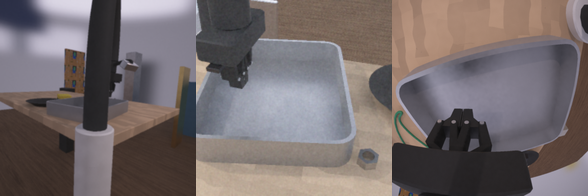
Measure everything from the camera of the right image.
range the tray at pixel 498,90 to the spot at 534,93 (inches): 2.8
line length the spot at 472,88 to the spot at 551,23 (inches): 6.7
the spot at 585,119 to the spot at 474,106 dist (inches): 107.0
